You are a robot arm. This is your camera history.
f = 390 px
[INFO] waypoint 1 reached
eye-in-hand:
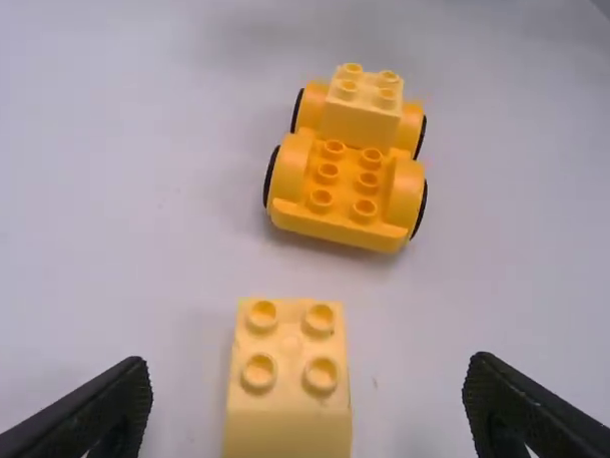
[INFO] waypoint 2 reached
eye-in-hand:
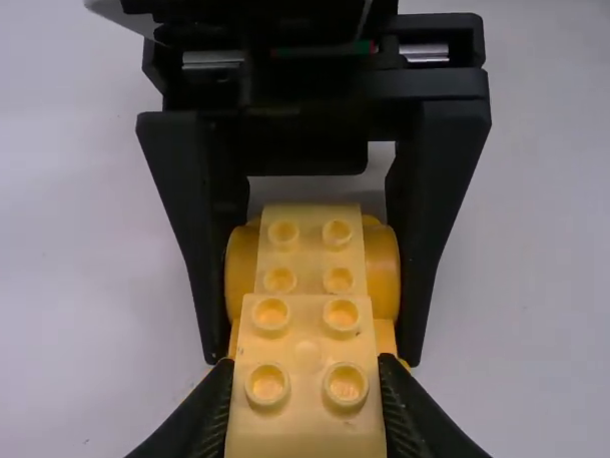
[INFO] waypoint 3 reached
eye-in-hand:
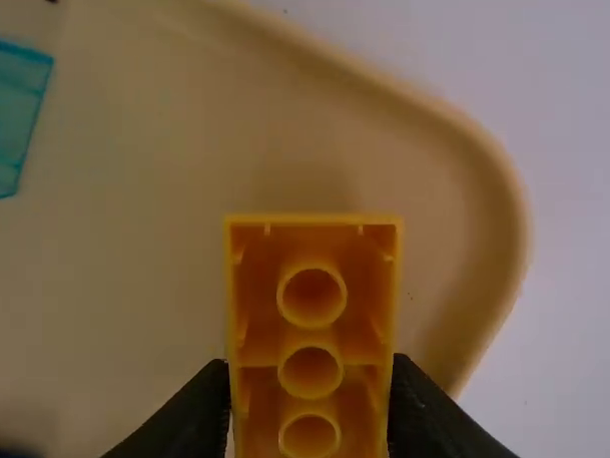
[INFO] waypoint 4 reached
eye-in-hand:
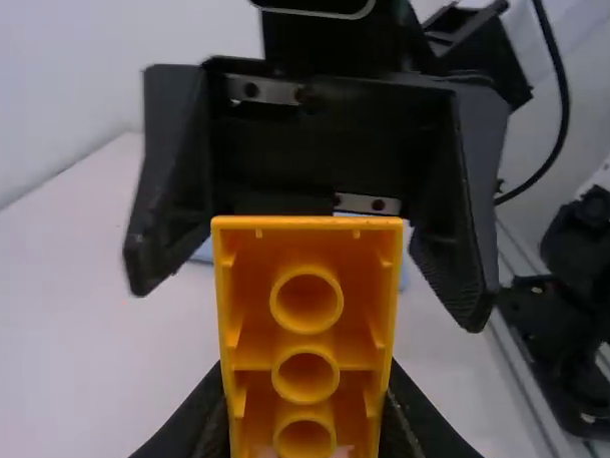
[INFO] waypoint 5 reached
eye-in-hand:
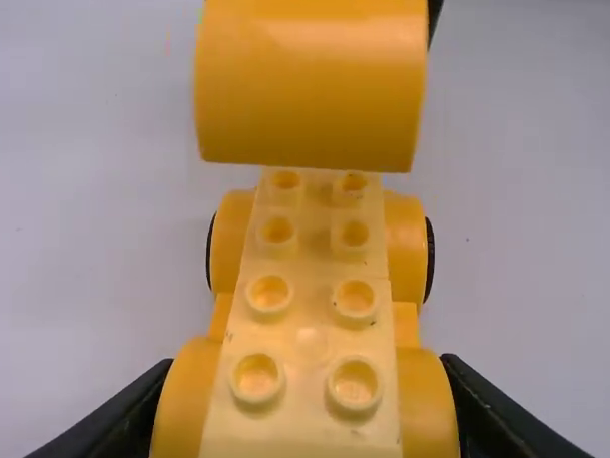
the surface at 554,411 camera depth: 10.0 cm
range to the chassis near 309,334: 7.5 cm
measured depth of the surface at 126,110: 19.8 cm
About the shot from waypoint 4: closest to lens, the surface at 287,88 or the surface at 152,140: the surface at 152,140
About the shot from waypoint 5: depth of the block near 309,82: 5.5 cm
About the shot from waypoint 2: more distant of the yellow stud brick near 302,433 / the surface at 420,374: the surface at 420,374
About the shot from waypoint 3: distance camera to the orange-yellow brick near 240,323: 8.0 cm
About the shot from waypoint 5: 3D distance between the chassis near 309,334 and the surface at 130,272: 8.4 cm
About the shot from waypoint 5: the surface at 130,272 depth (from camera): 13.3 cm
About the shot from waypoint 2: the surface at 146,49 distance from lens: 11.0 cm
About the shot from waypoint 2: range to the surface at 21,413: 13.0 cm
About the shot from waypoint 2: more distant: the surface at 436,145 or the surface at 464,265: the surface at 464,265
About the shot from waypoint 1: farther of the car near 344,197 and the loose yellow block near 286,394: the car
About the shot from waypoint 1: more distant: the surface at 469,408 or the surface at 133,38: the surface at 133,38
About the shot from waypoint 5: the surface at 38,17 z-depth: 28.0 cm
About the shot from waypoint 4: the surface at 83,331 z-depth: 39.2 cm
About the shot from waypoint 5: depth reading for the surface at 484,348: 11.2 cm
